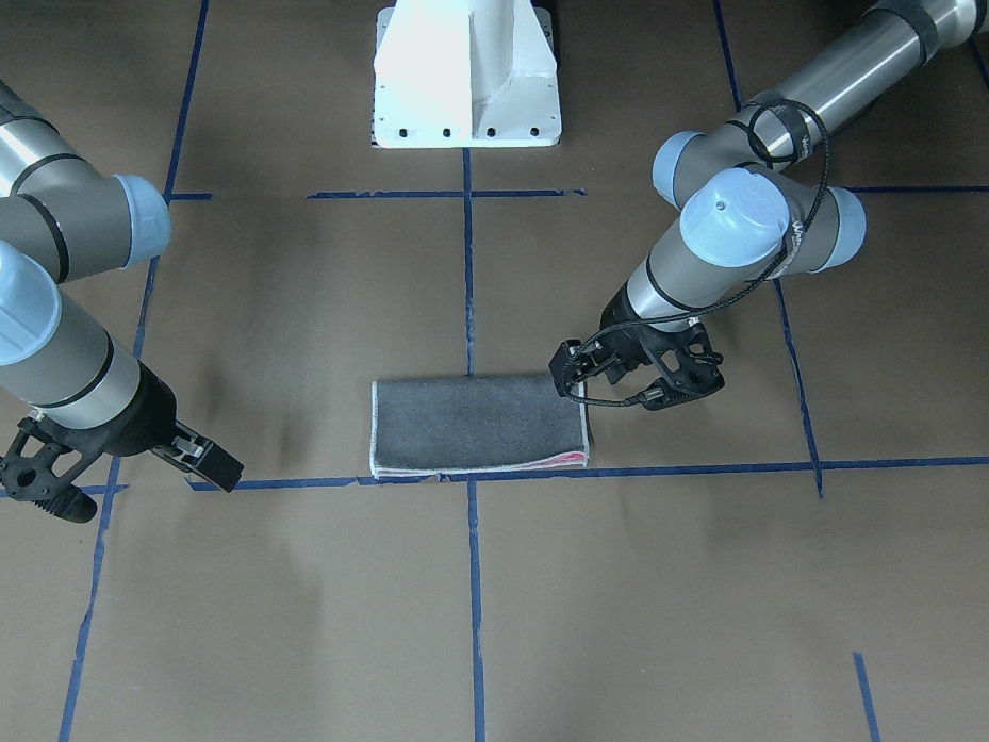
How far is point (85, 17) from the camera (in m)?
1.092
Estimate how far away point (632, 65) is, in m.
1.115
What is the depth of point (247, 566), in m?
0.785
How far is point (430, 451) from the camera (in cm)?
83.7
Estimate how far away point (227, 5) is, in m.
1.120
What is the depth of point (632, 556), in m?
0.806
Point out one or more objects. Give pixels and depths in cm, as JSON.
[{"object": "pink towel with grey back", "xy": [422, 426], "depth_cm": 84.6}, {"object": "white base mounting plate", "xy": [447, 72], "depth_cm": 99.9}]
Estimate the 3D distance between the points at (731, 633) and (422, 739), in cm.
33.6
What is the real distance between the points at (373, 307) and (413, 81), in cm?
36.8
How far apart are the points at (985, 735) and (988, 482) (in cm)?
27.5
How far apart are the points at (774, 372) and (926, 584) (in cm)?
28.9
